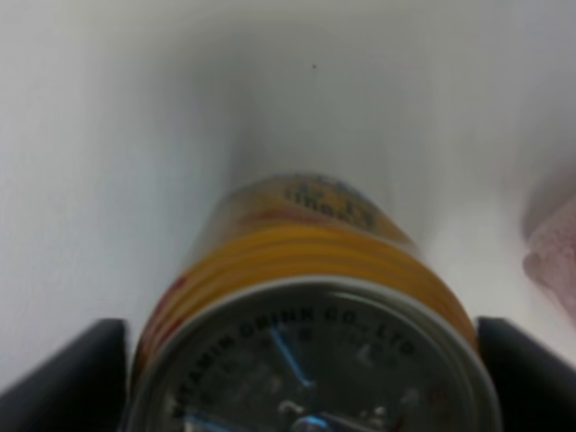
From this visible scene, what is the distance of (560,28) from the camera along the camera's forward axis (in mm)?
154

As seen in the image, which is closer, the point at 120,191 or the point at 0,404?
the point at 0,404

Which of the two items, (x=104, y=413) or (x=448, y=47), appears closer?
(x=104, y=413)

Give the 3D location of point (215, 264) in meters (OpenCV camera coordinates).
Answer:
(-0.012, 0.008, 0.096)

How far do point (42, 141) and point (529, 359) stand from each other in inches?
5.19

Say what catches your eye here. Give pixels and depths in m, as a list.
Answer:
- close can (312, 271): 0.086 m

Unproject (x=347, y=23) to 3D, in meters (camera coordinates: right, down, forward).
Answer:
(0.016, -0.052, 0.152)

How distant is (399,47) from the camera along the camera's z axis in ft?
0.51

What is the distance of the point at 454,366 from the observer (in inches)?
3.47

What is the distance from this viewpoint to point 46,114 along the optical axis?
6.11 inches

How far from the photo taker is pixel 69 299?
0.545ft

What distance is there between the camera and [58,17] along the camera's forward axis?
149 millimetres

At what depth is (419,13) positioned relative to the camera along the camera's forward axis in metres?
0.15

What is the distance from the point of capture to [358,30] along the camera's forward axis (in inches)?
6.02

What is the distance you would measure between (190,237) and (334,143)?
4.9 centimetres

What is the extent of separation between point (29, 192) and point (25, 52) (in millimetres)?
38

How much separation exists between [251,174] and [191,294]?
73 millimetres
